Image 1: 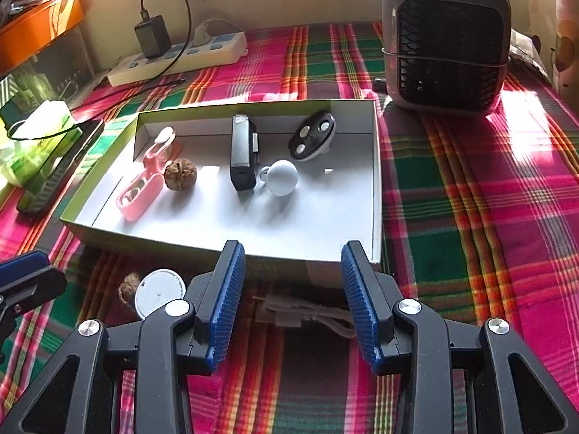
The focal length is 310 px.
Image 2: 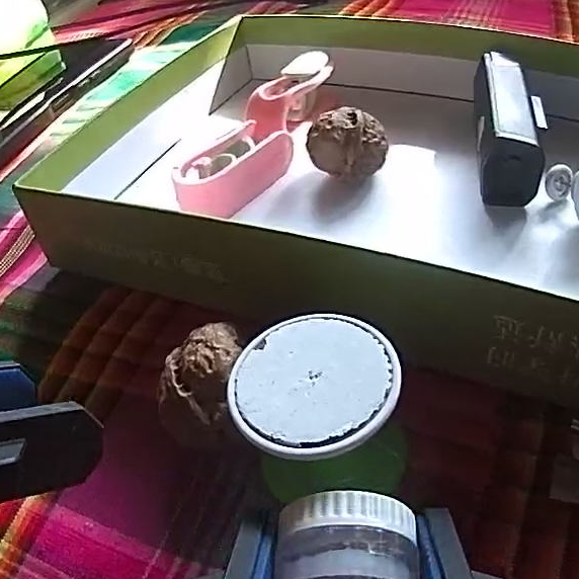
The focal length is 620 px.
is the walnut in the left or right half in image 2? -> left
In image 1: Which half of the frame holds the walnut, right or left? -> left
